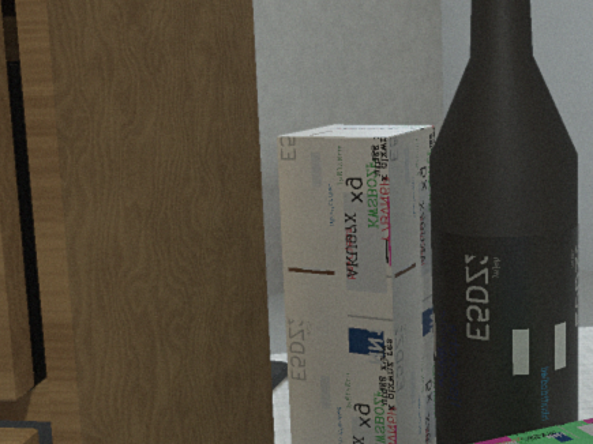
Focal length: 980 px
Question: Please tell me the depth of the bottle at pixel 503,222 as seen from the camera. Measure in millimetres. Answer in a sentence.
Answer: The distance from the camera to the bottle at pixel 503,222 comes out to 474 millimeters.

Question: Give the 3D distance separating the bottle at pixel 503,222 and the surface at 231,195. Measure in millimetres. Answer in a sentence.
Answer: The bottle at pixel 503,222 and the surface at 231,195 are 134 millimeters apart.

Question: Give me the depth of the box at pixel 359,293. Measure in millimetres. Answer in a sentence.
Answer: The distance from the camera to the box at pixel 359,293 comes out to 556 millimeters.

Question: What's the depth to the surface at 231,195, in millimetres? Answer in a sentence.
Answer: From the viewpoint of this photo, the surface at 231,195 is 485 millimeters away.

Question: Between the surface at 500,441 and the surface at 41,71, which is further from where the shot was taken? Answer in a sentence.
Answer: Of the surface at 41,71 and the surface at 500,441, the one with the larger depth is the surface at 500,441.

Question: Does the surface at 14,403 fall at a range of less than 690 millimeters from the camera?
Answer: Yes.

